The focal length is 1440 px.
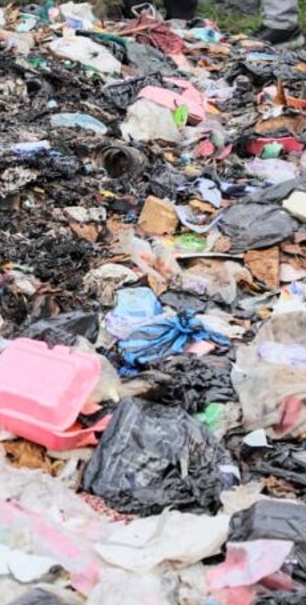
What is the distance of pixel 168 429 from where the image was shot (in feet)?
11.1

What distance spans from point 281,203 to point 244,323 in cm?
85

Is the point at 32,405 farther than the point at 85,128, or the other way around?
the point at 85,128

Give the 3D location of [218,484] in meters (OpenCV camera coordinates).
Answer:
(0.15, 0.40, 3.27)

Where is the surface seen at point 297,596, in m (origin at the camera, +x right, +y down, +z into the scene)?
(0.28, 0.56, 2.81)

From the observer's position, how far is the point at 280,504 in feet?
10.1

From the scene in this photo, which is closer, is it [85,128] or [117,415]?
[117,415]

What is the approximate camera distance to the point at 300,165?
527 centimetres

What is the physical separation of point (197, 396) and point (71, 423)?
1.20 ft

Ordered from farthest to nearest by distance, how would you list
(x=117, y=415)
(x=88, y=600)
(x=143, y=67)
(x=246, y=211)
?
(x=143, y=67) → (x=246, y=211) → (x=117, y=415) → (x=88, y=600)

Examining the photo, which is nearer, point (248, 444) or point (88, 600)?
point (88, 600)

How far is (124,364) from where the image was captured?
12.5 ft

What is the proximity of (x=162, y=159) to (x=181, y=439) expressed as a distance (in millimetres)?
1994

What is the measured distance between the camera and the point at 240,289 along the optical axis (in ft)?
14.2

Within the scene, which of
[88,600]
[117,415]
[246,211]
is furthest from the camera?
[246,211]

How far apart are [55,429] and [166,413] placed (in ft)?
0.87

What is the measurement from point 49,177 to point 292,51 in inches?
96.3

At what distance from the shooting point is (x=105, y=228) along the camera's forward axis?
4.52m

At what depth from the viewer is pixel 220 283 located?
4.32 m

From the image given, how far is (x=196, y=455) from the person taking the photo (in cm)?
335

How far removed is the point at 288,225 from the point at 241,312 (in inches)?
20.9

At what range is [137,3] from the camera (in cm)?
693

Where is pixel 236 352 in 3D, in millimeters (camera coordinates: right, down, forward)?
(220, 132, 3848)
